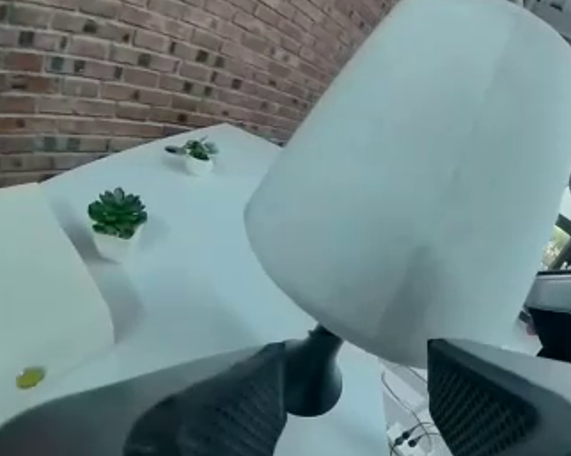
Operator: Give a pixel on the shade, and its distance along the optical axis in mm.
Robot: [419, 180], 100 millimeters
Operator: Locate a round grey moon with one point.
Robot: I don't see the round grey moon anywhere in the frame.
Operator: Give a pixel on a dark stem, and its distance along the optical axis in mm.
Robot: [312, 373], 277 millimeters
Operator: Can you tell if the surface at [119, 283] is closer to the camera than the surface at [470, 80]?
Robot: no
